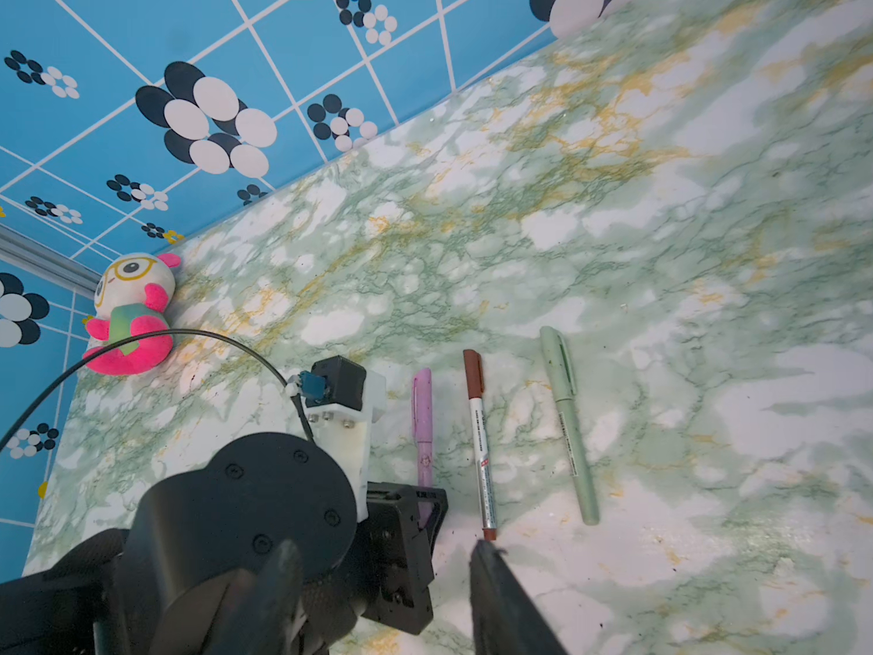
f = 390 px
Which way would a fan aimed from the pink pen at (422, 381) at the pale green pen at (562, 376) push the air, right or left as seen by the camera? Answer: right
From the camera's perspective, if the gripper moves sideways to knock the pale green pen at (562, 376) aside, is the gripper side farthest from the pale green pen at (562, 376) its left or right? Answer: left
